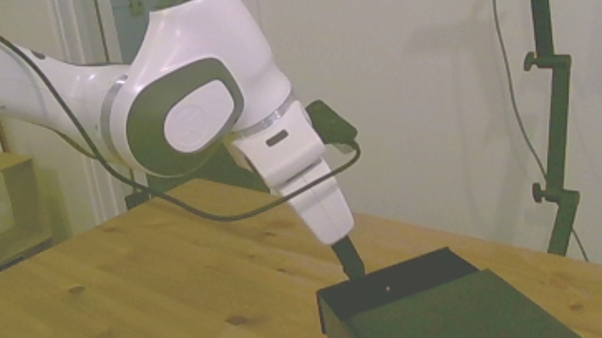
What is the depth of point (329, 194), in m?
0.586
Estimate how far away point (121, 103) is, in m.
0.531
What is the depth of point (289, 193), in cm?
58.2
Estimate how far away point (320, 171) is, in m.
0.586
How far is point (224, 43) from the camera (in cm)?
56.6
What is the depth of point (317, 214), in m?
0.587
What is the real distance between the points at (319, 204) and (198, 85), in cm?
15.5
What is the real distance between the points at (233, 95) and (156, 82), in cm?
6.7
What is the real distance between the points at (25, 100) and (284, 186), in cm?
24.0
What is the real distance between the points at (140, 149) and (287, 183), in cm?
13.8
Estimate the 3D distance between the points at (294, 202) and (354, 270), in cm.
14.7
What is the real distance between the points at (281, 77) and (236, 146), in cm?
7.9
